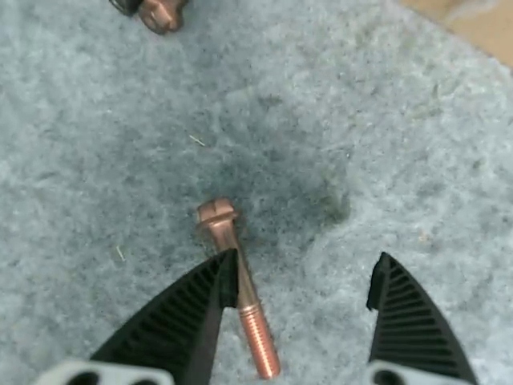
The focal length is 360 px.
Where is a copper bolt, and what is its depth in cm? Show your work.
Location: (161, 15)
Opposite edges: (140, 17), (182, 17)
Size in the image = 182 - 140 = 42 px
Physical size ~ 1.9 cm
Distance from the camera = focal length * physical size / size in the image = 360 * 1.9 / 42 = 16.3 cm
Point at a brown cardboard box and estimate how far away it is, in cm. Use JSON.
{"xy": [483, 22], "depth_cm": 16.5}
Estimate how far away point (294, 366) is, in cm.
15.0
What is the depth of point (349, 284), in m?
0.16
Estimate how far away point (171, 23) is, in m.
0.16
